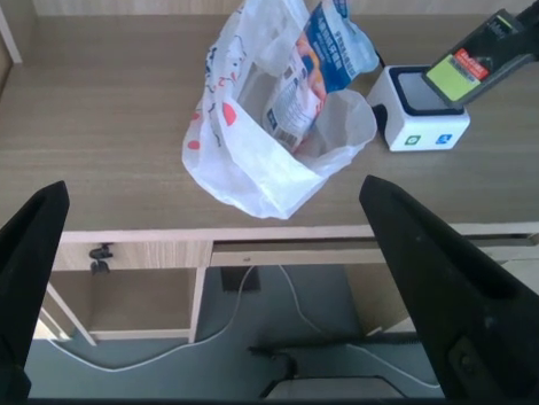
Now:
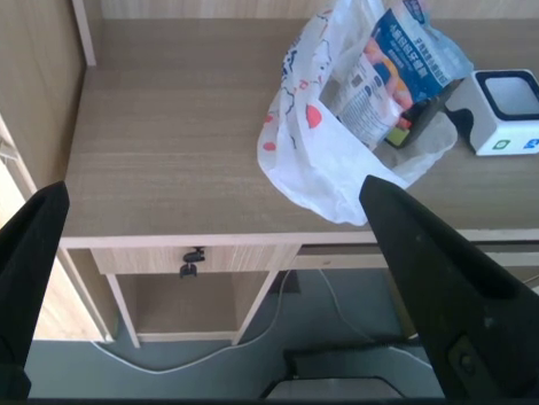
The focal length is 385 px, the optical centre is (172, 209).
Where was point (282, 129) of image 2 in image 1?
[205, 127]
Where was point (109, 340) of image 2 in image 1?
[65, 338]
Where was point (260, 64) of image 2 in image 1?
[201, 59]
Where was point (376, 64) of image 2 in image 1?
[304, 57]
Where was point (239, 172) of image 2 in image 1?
[162, 169]
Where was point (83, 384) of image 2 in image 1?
[42, 384]
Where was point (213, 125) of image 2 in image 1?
[143, 121]
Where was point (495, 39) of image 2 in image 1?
[447, 34]
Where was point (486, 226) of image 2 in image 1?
hidden
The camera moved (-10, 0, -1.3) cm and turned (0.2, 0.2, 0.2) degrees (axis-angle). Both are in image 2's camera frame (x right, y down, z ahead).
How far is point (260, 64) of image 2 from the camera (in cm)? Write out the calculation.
Match in image 1: (201, 59)
Lens distortion: small
With the camera's turn undone = (201, 59) rotated by (-0.2, -0.2, -0.2) degrees = (199, 60)
Parallax in x = 199 − 260 = -61 px
Pixels from centre = 199 − 172 = 27 px
Depth = (focal length × move right − pixels from centre × move ahead) / parallax = (385 × (-10) − 27 × (-1.3)) / (-61) = (-3850 − (-35.1)) / (-61) = -3814.9 / (-61) = 62.5 cm
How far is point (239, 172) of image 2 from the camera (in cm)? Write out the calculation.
Match in image 1: (162, 169)
Lens distortion: small
With the camera's turn undone = (162, 169) rotated by (-0.2, -0.2, -0.2) degrees = (161, 170)
Parallax in x = 161 − 239 = -78 px
Pixels from centre = 161 − 172 = -11 px
Depth = (focal length × move right − pixels from centre × move ahead) / parallax = (385 × (-10) − (-11) × (-1.3)) / (-78) = (-3850 − 14.3) / (-78) = -3864.3 / (-78) = 49.5 cm
